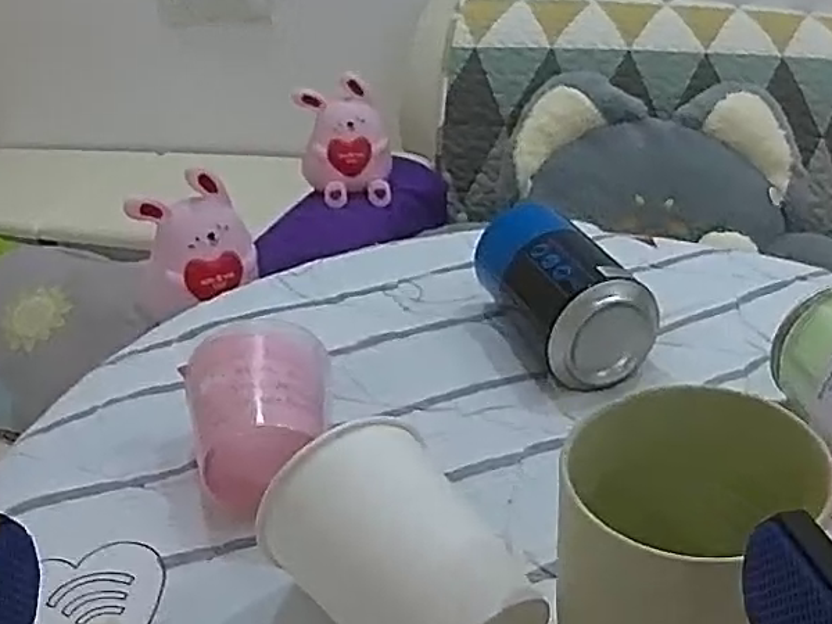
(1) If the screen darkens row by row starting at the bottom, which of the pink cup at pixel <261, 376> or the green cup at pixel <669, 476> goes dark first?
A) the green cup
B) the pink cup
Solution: A
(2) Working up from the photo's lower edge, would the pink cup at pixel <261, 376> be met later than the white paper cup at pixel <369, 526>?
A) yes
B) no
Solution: A
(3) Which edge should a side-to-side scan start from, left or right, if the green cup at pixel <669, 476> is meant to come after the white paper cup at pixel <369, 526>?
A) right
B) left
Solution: B
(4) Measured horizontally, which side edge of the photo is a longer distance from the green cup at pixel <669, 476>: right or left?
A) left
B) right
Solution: A
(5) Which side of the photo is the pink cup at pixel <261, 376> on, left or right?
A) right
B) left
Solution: B
